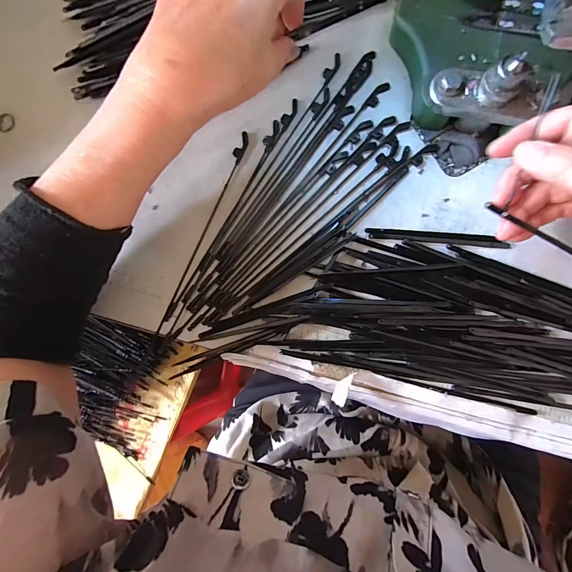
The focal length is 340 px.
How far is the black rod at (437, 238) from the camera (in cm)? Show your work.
Edge pixels: (364, 231), (509, 243)
Real span ≈ 11.0 cm
Span in the image = √((509 - 364)² + (243 - 231)²) = 145 px
Distance from the camera = focal length · real span / span in the image = 340 · 11.0 / 145 = 25.8 cm
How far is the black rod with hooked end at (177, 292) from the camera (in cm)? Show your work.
Edge pixels: (247, 132), (160, 330)
Real span ≈ 17.6 cm
Span in the image = √((247 - 160)² + (330 - 132)²) = 216 px
Distance from the camera = focal length · real span / span in the image = 340 · 17.6 / 216 = 27.7 cm
